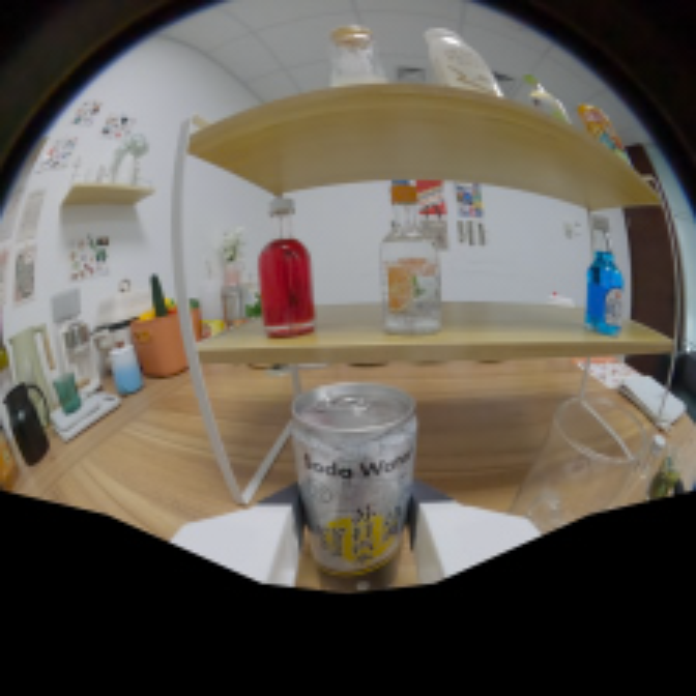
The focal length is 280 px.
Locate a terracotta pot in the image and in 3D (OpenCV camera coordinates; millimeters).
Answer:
(160,340), at (-449, -23, 535)

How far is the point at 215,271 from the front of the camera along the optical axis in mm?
1304

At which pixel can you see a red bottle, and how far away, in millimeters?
(287, 281), 172 millimeters

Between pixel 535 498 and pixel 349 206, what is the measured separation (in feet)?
6.706

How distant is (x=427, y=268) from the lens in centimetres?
15.2

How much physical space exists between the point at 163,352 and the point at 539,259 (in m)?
2.356

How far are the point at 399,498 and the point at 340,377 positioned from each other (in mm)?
433

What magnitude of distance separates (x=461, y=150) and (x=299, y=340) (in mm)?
226

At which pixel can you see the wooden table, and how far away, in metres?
(147, 458), 0.269 metres

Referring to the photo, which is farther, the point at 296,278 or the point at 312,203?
the point at 312,203

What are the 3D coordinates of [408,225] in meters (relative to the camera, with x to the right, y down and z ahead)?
(0.038, -0.078, 0.155)

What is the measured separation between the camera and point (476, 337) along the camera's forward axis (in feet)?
0.508

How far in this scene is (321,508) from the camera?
99 millimetres

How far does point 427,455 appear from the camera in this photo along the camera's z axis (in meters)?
0.284

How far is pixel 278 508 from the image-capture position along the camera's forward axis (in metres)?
0.096

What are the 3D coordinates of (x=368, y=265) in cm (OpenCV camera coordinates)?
(14.5, -61.4, 190.9)

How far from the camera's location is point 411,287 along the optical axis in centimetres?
15.5

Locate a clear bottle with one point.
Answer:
[411, 281]

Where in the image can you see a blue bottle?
(604, 287)

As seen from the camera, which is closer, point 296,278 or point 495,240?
point 296,278

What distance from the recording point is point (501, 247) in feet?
5.552

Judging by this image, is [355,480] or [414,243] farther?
[414,243]

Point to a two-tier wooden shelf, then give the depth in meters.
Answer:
[452,334], 0.165 meters
